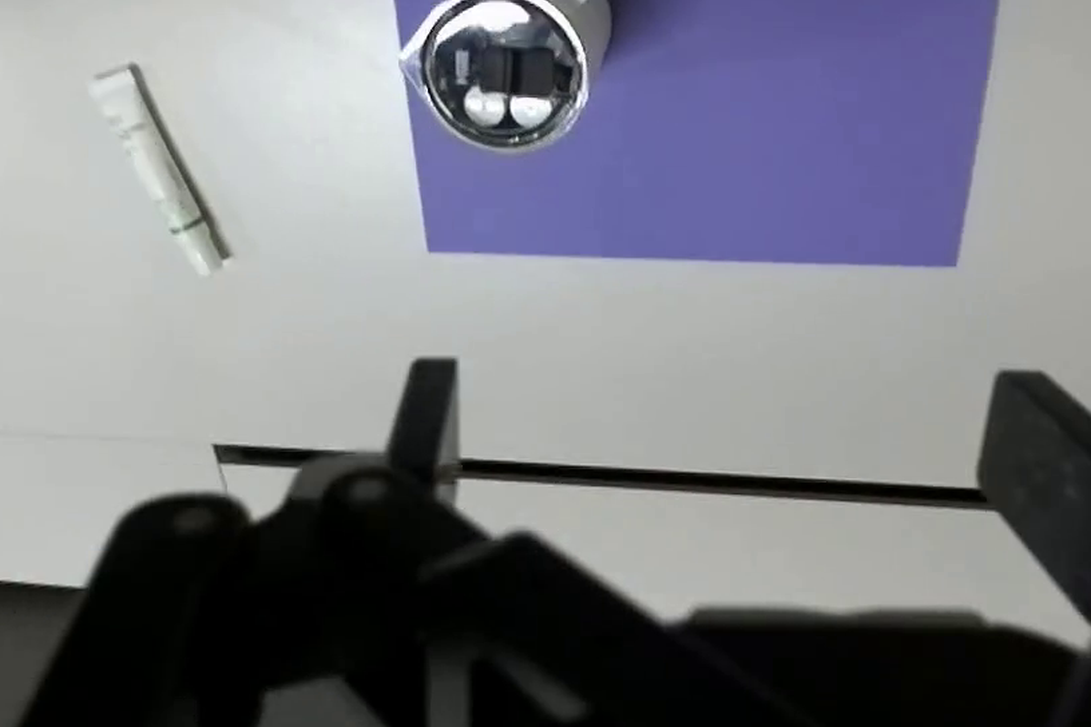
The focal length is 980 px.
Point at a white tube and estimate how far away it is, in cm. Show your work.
Position in the image: (118, 91)
Edge pixels: (109, 71), (203, 274)
Span in the image = sqrt((203 - 109)**2 + (274 - 71)**2) = 224 px
Real span ~ 14.6 cm
Depth = focal length * real span / span in the image = 980 * 14.6 / 224 = 63.9 cm
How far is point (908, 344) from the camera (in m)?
0.63
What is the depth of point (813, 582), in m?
0.75
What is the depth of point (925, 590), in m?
0.73
